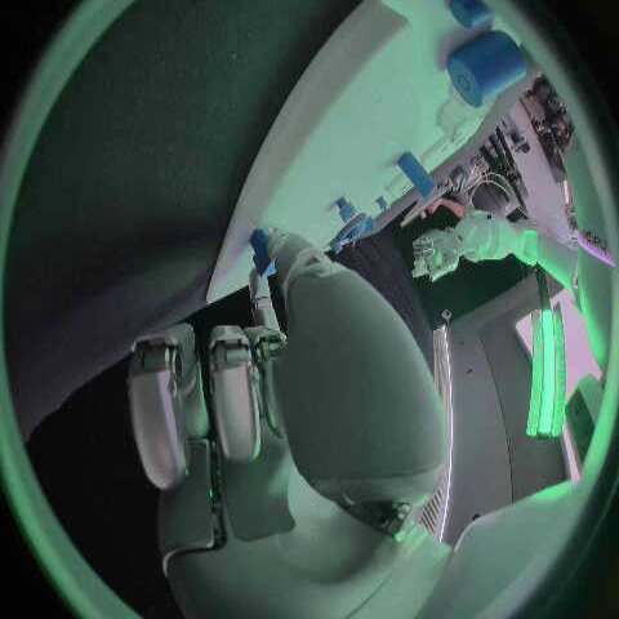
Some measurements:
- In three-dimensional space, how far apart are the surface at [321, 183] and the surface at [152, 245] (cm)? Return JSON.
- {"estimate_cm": 10.0}
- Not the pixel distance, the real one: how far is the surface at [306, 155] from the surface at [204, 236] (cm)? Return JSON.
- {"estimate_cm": 7.3}
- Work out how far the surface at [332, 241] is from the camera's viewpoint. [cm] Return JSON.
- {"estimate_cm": 30.7}
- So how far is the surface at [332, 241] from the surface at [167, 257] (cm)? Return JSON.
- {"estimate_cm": 27.0}
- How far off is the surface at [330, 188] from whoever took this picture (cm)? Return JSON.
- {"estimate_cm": 10.7}
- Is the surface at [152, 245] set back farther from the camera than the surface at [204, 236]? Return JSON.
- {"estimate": false}
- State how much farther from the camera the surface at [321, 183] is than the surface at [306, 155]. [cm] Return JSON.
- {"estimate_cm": 2.8}
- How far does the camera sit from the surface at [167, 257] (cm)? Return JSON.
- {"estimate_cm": 8.5}
